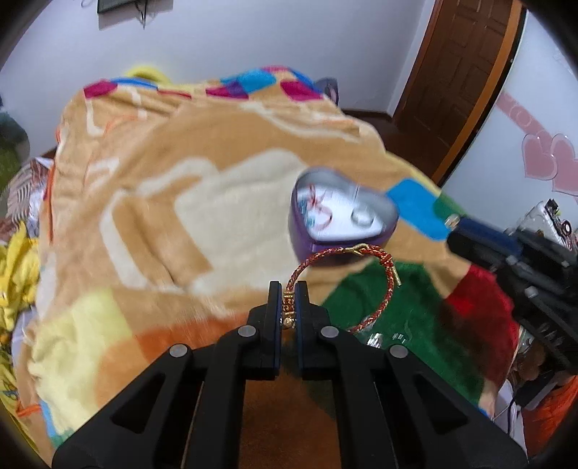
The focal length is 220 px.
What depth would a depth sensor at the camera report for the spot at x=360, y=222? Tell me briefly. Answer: Roughly 192 mm from the viewpoint.
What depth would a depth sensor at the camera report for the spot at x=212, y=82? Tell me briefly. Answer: Roughly 568 mm from the viewpoint.
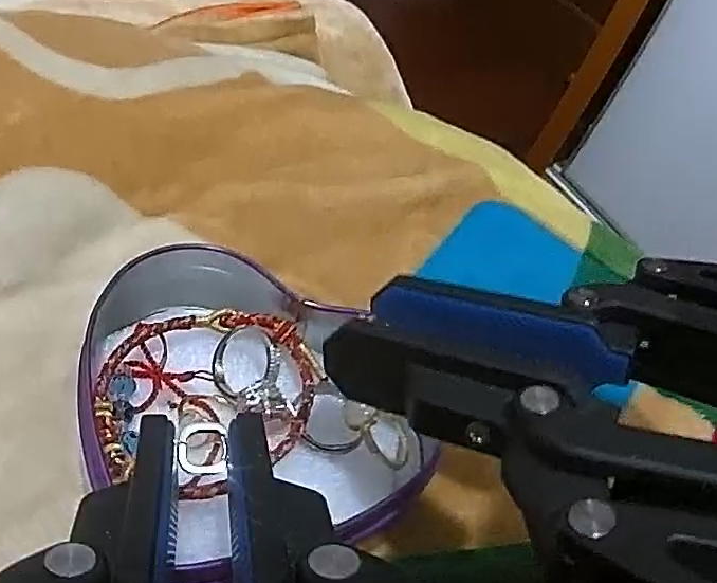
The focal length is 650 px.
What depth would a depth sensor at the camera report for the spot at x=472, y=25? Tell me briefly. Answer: Roughly 1900 mm from the viewpoint.
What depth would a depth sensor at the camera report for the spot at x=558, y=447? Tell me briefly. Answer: Roughly 98 mm from the viewpoint.
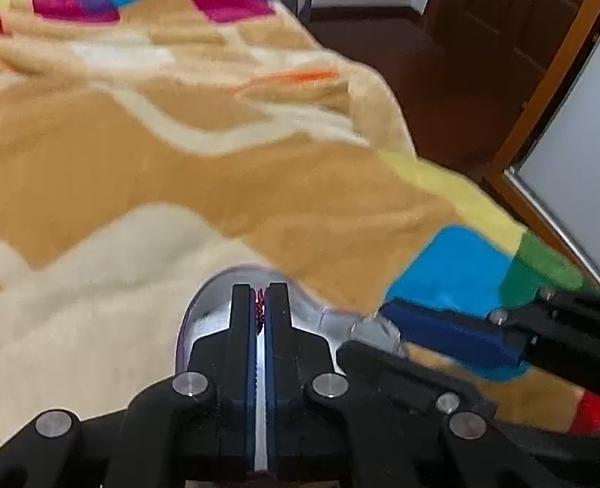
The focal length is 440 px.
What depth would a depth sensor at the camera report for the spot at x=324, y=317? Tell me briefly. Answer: Roughly 200 mm from the viewpoint.
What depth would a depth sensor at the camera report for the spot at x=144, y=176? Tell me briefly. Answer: Roughly 239 mm from the viewpoint.
